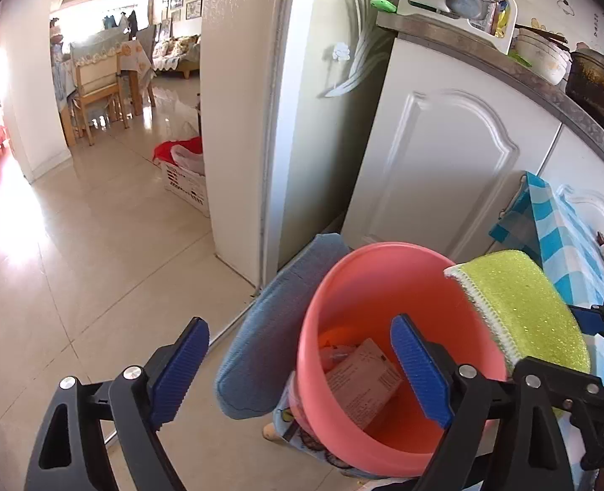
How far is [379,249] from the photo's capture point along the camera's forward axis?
251 millimetres

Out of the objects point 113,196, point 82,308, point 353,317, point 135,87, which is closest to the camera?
point 353,317

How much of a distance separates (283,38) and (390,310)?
1.359 feet

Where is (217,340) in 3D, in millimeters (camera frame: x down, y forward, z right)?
(270, 670, -239)

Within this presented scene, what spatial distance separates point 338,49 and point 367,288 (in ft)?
1.59

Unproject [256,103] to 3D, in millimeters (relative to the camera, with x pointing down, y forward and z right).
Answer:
(-239, 381, -76)

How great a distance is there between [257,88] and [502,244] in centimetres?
63.2

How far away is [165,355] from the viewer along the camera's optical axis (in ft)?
0.26

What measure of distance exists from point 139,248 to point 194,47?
369.7 cm

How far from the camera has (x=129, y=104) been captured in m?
1.77

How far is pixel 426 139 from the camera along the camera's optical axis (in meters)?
0.50

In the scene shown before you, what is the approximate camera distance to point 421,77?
16.54 inches

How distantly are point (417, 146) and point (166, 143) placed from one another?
1016 mm

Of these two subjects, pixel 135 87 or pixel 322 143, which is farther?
pixel 135 87

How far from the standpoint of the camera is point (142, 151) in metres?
1.38

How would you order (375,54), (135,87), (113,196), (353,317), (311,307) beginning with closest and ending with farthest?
(311,307) → (353,317) → (375,54) → (113,196) → (135,87)

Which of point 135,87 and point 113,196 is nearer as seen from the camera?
point 113,196

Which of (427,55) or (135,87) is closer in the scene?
(427,55)

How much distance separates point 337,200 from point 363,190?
20.4 centimetres

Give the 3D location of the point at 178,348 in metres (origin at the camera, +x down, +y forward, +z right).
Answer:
(0.038, 0.083, -0.046)

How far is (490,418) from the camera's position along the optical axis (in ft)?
0.17

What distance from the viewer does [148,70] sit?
1.70 meters

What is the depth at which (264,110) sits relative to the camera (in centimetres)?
37.6
